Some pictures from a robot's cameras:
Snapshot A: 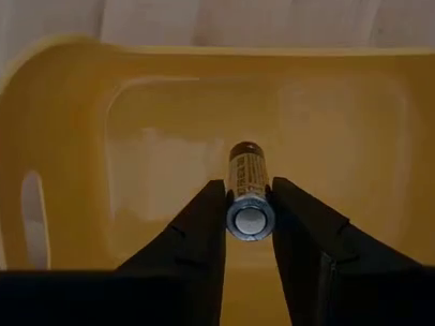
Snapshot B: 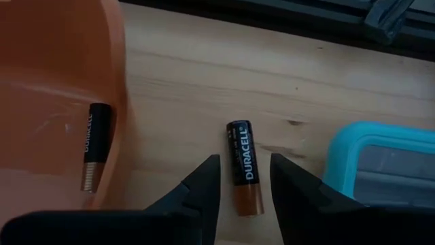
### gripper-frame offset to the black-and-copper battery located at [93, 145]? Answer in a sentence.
7.1 cm left, 0.8 cm up and 0.0 cm forward to get there.

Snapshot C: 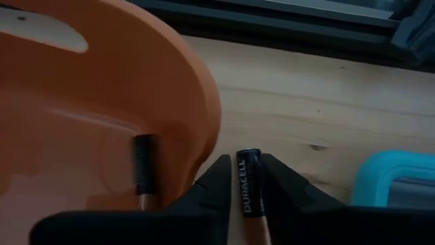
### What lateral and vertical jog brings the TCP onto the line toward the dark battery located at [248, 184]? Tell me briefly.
Approximately 0.5 cm right and 1.3 cm down.

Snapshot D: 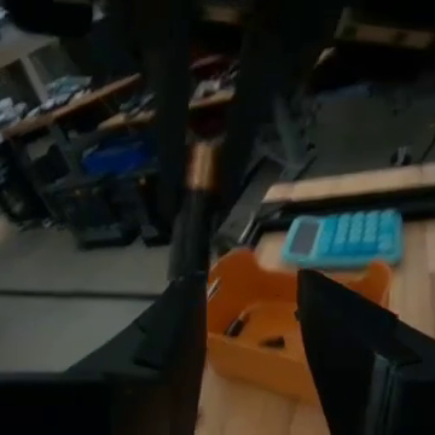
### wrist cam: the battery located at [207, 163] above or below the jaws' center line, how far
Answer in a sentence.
Move 2.8 cm up.

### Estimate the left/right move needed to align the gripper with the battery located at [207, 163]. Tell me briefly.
Just about 1.1 cm left.

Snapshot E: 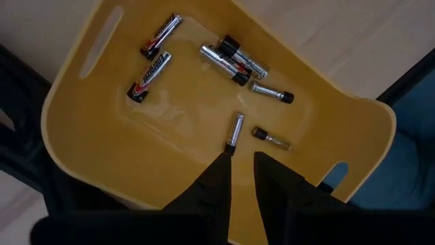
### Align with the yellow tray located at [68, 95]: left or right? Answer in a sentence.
The answer is left.

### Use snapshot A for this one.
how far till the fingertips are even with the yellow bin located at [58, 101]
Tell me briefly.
Roughly 4.4 cm.

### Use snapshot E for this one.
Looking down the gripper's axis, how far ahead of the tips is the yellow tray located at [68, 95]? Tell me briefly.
Estimated 2.4 cm.

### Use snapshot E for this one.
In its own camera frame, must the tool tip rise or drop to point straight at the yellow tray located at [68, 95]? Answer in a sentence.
The gripper should go up.

